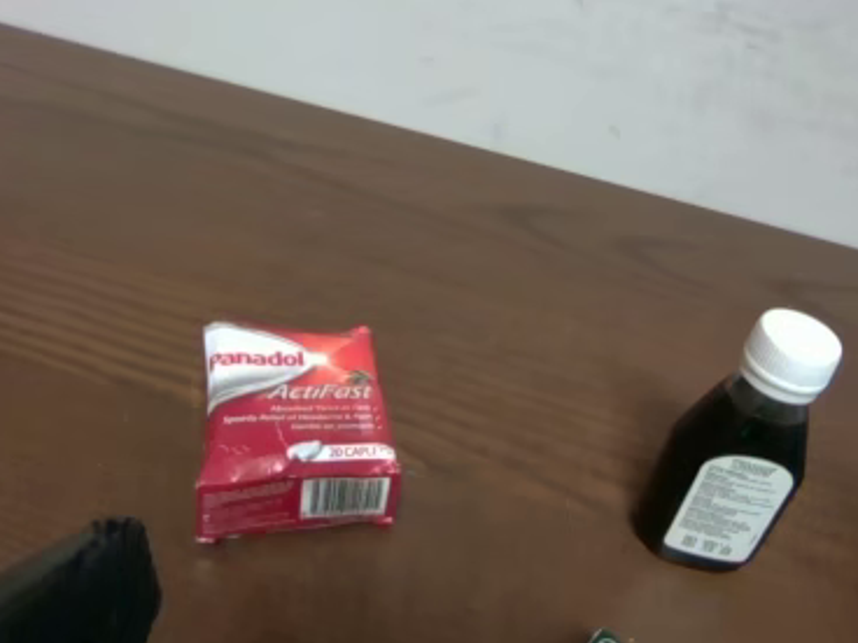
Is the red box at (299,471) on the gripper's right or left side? left
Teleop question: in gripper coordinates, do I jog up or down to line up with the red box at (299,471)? down
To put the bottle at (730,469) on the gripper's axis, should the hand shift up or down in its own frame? down
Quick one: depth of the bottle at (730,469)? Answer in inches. 10.9 in
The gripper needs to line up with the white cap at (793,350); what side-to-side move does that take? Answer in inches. right 4.0 in
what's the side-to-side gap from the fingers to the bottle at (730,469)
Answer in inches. right 3.4 in
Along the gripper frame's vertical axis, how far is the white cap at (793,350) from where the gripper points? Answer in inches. down 2.4 in
